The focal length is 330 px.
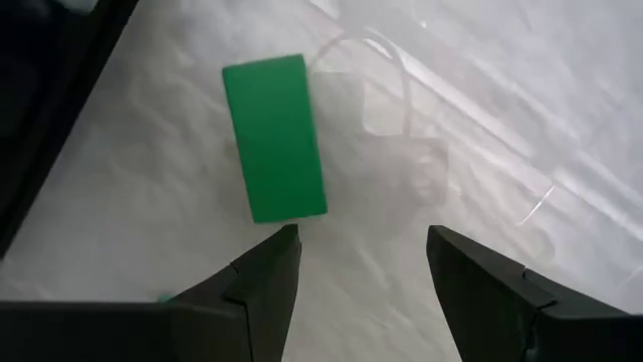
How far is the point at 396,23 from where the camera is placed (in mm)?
135

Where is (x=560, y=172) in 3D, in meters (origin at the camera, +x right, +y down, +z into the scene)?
(0.112, -0.006, 0.153)

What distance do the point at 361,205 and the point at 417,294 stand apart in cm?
5.6

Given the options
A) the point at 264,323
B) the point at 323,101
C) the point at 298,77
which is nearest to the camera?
the point at 264,323

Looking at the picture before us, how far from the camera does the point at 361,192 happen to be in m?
0.151

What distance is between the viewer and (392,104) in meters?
0.143

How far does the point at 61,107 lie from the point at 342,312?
0.152m

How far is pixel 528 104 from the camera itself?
0.145m

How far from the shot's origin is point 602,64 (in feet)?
0.466

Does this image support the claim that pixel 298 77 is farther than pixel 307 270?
No

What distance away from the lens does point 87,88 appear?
0.133 metres

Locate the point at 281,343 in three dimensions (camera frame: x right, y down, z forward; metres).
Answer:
(-0.011, 0.042, 0.085)

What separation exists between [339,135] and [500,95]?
7.4cm

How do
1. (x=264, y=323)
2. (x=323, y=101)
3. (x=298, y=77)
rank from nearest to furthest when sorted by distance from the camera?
(x=264, y=323), (x=298, y=77), (x=323, y=101)

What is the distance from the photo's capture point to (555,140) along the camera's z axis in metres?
0.149

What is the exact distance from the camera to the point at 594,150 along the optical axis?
0.151m

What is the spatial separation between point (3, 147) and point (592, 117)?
0.245 meters

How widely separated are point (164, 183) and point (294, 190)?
6.4 centimetres

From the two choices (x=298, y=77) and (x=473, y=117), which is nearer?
(x=298, y=77)

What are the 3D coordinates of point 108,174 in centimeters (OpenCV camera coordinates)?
(-9.7, -0.5, 14.4)

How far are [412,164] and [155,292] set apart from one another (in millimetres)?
138

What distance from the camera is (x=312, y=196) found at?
0.129 meters

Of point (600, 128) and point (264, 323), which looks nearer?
point (264, 323)
